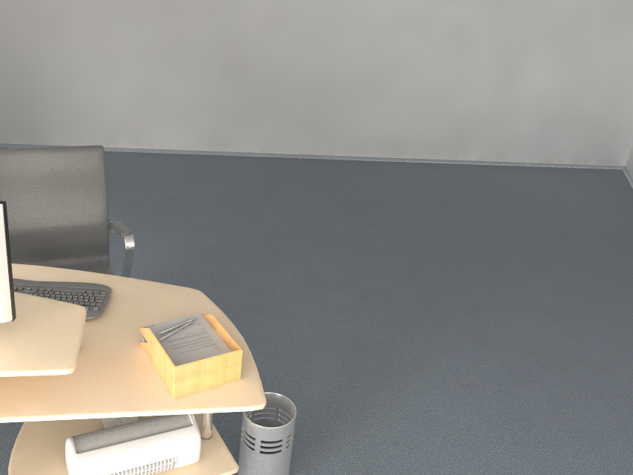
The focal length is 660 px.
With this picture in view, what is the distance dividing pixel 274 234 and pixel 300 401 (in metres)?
1.87

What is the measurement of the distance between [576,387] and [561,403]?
0.20 meters

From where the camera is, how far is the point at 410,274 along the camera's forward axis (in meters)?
4.52

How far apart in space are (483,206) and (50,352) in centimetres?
461

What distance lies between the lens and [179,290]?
2577 millimetres

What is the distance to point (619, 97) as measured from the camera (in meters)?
7.03

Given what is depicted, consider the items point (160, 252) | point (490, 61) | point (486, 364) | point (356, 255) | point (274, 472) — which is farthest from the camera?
point (490, 61)

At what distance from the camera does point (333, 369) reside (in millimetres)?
3447

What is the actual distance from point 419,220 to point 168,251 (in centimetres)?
210

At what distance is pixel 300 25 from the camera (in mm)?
6013

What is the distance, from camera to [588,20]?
6573 mm

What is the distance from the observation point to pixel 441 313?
409 cm

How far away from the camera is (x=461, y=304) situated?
4220mm

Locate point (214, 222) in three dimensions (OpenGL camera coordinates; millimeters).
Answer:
(-772, 115, -4947)

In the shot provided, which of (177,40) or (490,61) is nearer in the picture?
(177,40)

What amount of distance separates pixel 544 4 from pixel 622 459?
475cm

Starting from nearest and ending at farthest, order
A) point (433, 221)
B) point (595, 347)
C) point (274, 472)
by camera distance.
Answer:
1. point (274, 472)
2. point (595, 347)
3. point (433, 221)

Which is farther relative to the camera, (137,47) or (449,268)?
(137,47)

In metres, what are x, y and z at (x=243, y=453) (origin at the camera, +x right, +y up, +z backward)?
(-0.28, -0.84, -2.57)

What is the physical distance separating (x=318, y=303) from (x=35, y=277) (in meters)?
1.87

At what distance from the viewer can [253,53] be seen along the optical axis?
604cm

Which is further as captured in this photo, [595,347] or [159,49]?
[159,49]

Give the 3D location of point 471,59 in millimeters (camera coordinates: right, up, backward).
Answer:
(1535, 1760, -6499)
